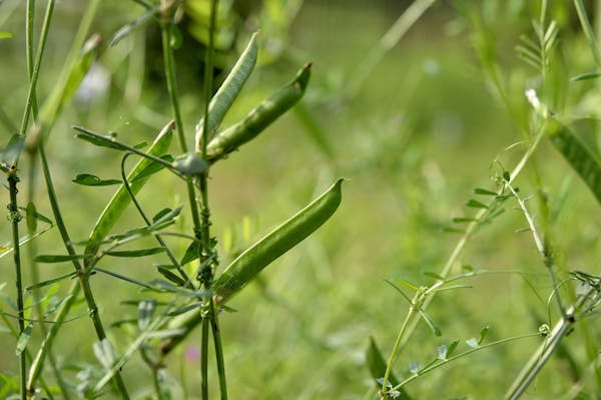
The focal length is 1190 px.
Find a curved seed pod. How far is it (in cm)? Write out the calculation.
Pixel: (260, 258)
Opposite edges: (160, 346), (343, 179)
Span in the image = √((343 - 160)² + (346 - 179)²) = 248 px
Real span ≈ 5.0 cm
Distance = focal length · real span / span in the image = 1190 · 5.0 / 248 = 24.0 cm
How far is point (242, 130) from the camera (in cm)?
23.6
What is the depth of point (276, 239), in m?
0.241
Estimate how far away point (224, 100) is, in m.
0.235
